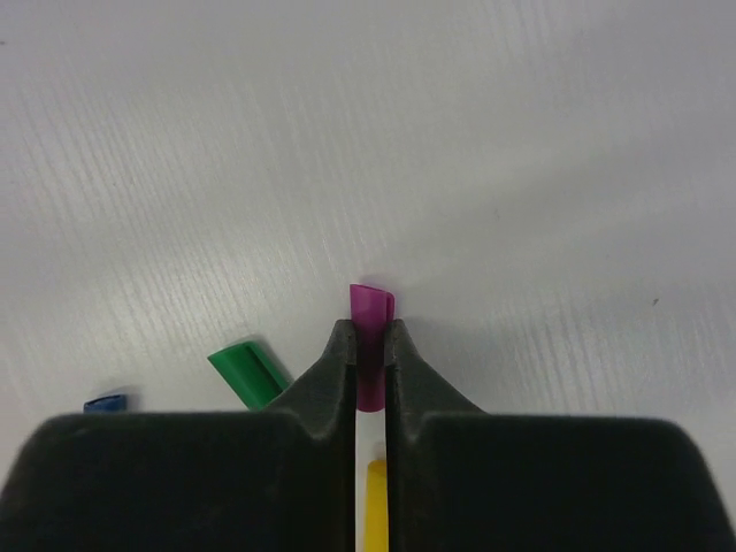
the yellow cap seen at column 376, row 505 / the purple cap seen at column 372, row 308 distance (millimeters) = 69
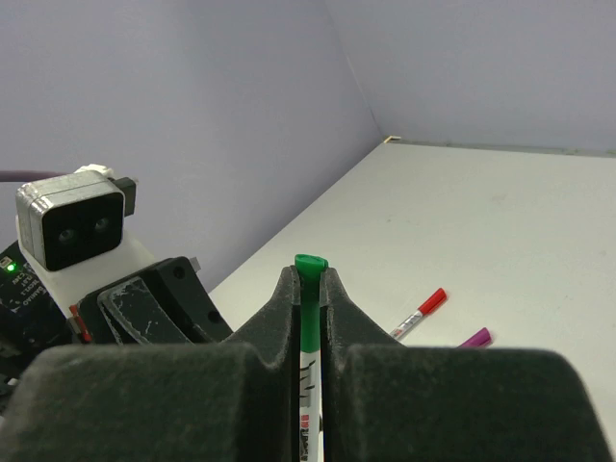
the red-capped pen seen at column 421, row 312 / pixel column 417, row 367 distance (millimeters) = 455
